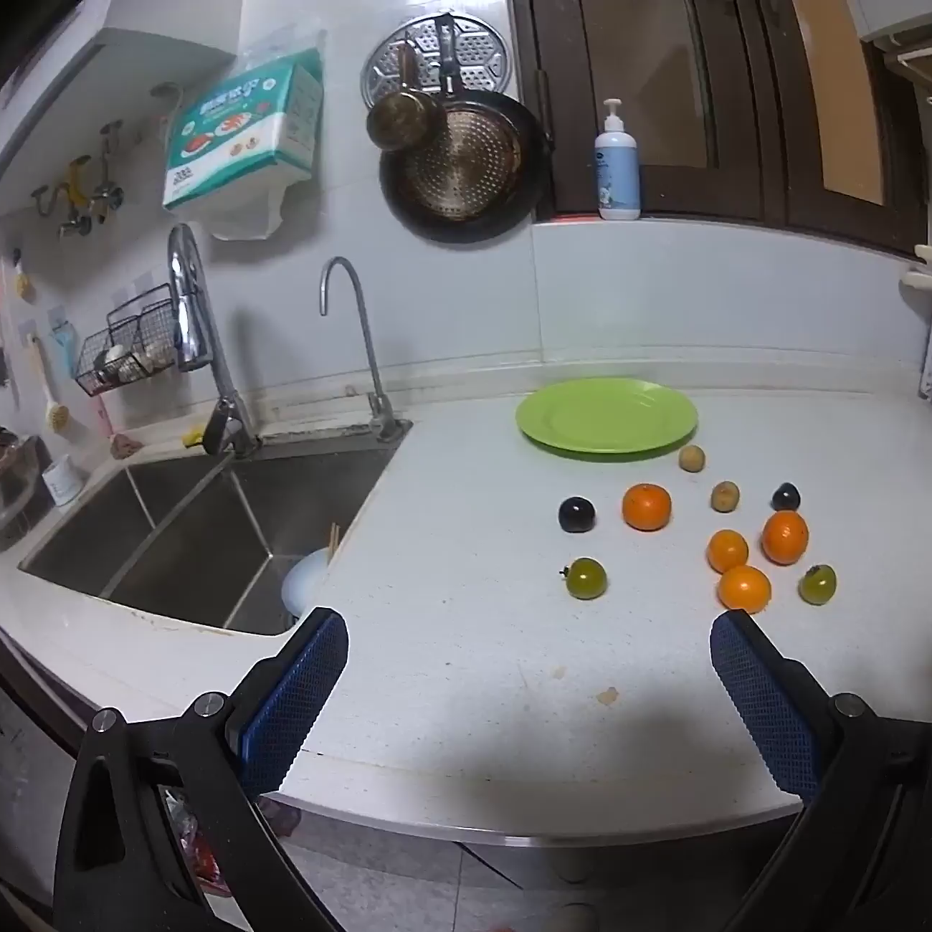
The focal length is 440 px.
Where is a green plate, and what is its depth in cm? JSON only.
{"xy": [583, 416], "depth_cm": 54.0}
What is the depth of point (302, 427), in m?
0.644
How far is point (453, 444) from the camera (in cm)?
51.9
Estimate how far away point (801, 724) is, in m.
0.061
